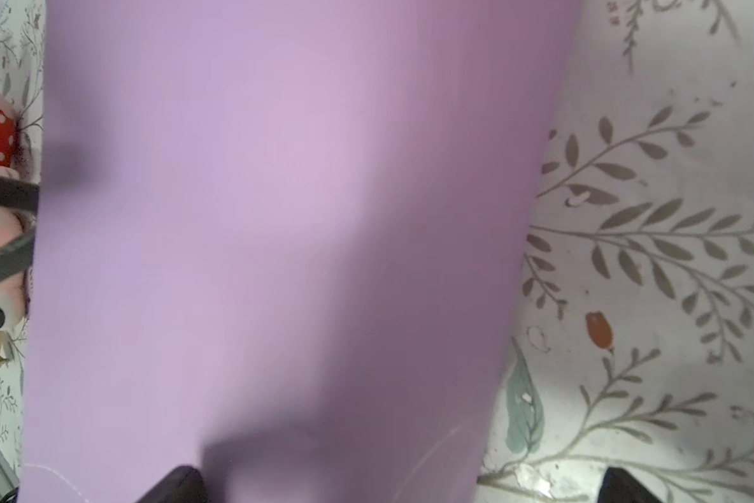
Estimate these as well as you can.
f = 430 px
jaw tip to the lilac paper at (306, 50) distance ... 8.7 cm.
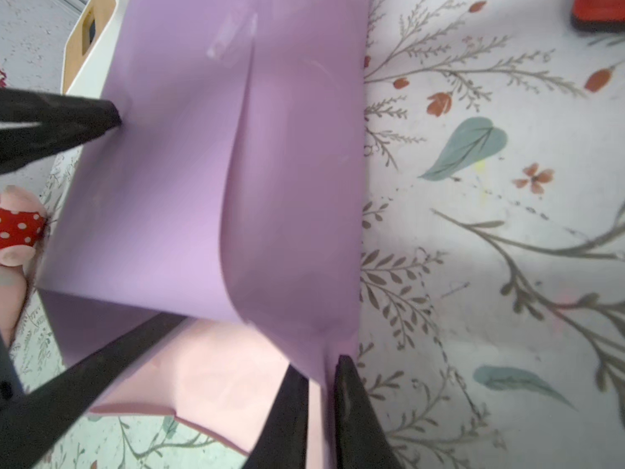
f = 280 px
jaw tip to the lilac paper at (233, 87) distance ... 8.9 cm.
